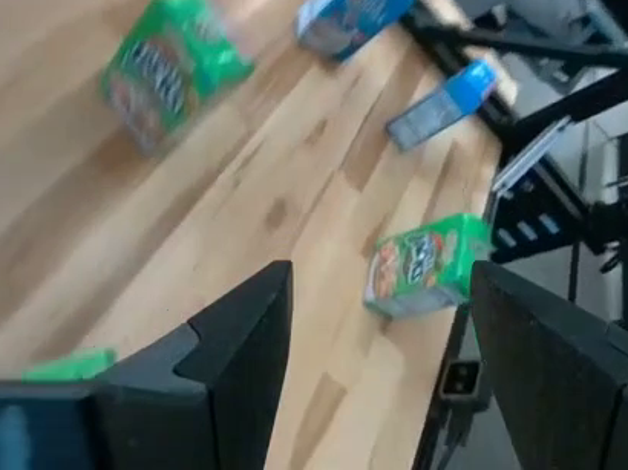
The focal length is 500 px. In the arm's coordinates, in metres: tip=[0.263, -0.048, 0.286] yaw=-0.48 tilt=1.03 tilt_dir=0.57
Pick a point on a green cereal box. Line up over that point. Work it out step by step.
Green cereal box: at (423, 261)
Going straight down, the gripper lands at: (63, 398)
Error right in the image ≈ 0.263 m
Error up in the image ≈ 0.134 m
Image right, in the arm's axes = (cos(yaw), sin(yaw)) = (cos(-0.48), sin(-0.48)) = (0.887, -0.462)
Image up, in the arm's axes = (-sin(yaw), cos(yaw)) = (0.462, 0.887)
Move = error right × image right + error up × image up = 0.263 × (0.887, -0.462) + 0.134 × (0.462, 0.887) = (0.295, -0.003) m
Target = tip + move = (0.263, -0.048) + (0.295, -0.003) = (0.558, -0.051) m
Length of the move = √(0.295² + (-0.003)²) = 0.295 m
Lined up before the move (within 0.02 m)? 0.295 ≥ 0.02, so no
